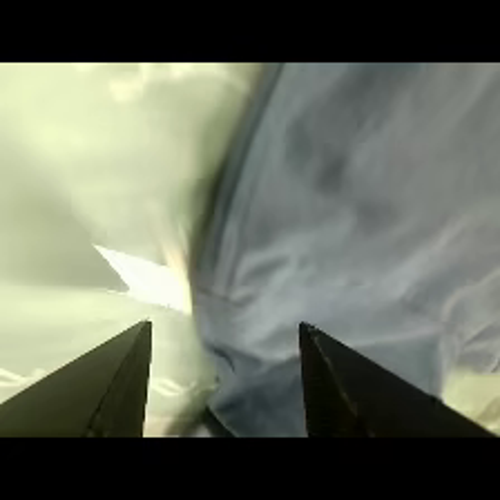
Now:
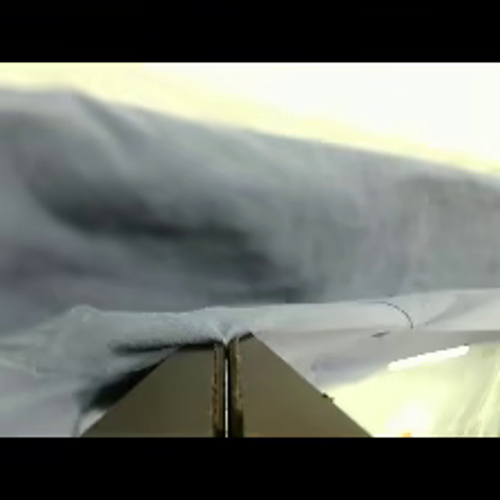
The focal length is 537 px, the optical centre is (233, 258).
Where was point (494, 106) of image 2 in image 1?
out of view
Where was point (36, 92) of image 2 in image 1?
out of view
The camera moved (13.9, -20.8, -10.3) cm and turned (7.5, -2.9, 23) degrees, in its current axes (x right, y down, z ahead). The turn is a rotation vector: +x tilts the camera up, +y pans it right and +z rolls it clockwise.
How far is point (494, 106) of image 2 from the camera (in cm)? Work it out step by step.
In image 1: out of view, so can't triangulate
Depth: about 42.2 cm
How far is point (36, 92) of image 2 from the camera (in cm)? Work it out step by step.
In image 1: out of view, so can't triangulate
Depth: about 21.1 cm
